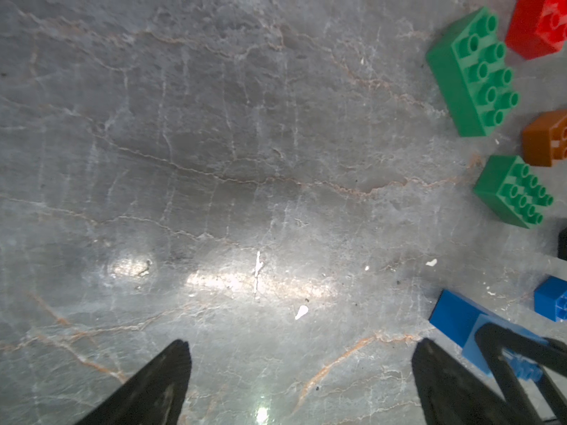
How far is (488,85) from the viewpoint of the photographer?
13.9 cm

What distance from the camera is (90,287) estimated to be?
124 millimetres

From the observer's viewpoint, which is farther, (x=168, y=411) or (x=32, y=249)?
(x=32, y=249)

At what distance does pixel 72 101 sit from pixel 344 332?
0.200 m

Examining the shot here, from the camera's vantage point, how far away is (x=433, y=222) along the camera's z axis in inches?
7.04

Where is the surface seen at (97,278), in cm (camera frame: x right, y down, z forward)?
(-9.1, 3.0, 12.4)

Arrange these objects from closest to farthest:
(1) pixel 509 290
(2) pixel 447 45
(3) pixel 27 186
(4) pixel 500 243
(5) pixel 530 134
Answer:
(3) pixel 27 186, (2) pixel 447 45, (5) pixel 530 134, (4) pixel 500 243, (1) pixel 509 290

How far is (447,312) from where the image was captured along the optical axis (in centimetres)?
19.1

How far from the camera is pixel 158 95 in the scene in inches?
4.47

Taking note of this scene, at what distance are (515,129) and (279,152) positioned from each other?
0.658 feet

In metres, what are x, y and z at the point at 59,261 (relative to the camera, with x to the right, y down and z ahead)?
(-0.104, 0.021, 0.118)

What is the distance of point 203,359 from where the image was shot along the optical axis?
149 millimetres

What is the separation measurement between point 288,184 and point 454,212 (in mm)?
143

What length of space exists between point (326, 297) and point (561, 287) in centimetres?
28.1

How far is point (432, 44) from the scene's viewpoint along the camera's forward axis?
144mm

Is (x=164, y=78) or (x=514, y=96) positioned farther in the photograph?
(x=514, y=96)

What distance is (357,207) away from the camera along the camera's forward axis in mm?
156

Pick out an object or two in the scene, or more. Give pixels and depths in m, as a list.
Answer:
- small dark blue square [555, 298]: 0.231 m
